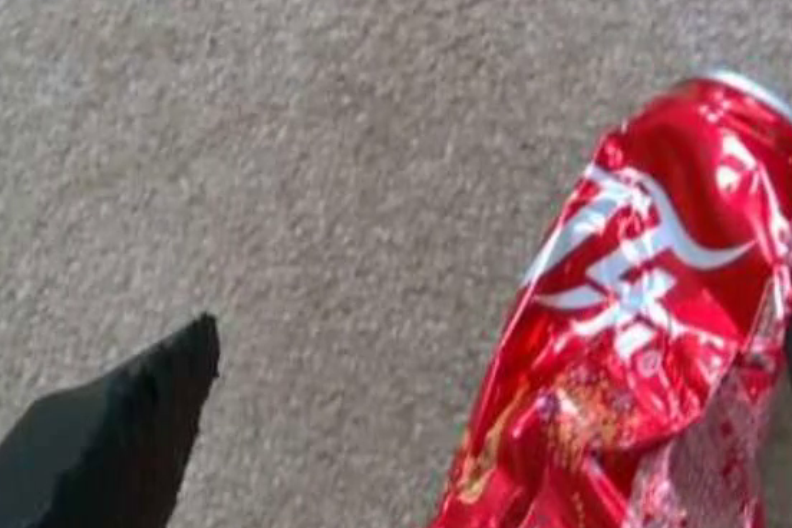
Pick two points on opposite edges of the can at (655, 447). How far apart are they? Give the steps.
Physical size ~ 6.6 cm
Endpoints: (476, 402), (760, 474)
Size in the image = sqrt((760 - 476)**2 + (474 - 402)**2) = 293 px
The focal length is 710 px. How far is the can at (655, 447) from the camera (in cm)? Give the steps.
Depth = focal length * physical size / size in the image = 710 * 6.6 / 293 = 16.0 cm
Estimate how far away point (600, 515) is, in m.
0.14
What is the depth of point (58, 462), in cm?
8.4
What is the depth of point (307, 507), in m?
0.19
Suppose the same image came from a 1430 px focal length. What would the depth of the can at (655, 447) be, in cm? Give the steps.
Depth = focal length * physical size / size in the image = 1430 * 6.6 / 293 = 32.2 cm
